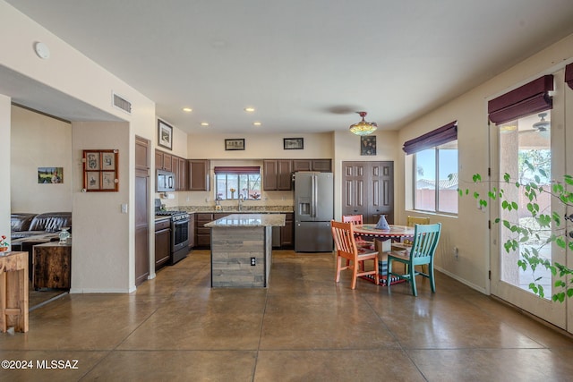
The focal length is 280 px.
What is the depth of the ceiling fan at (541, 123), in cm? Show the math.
Edges: (541, 112), (541, 131)
Real size ≈ 19.1 cm
Size in pixels = 131 - 112 = 19 px
Distance from the camera = focal length · real size / size in pixels = 280 · 19.1 / 19 = 281.5 cm
